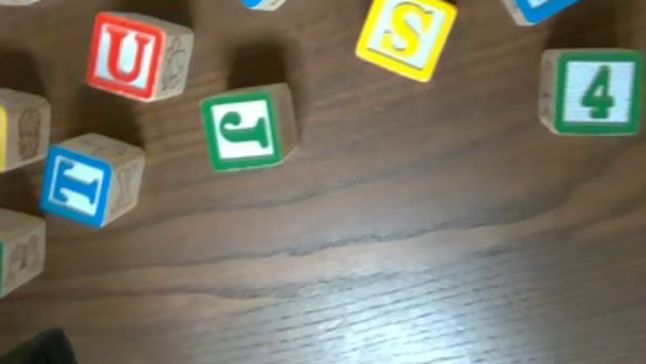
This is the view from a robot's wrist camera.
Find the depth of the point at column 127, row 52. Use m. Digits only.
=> 0.231
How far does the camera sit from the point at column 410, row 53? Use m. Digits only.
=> 0.209
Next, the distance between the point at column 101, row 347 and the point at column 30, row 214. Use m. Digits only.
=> 0.077
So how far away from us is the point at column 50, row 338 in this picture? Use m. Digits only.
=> 0.093
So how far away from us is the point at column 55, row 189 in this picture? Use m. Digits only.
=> 0.253
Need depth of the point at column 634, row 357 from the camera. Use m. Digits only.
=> 0.254
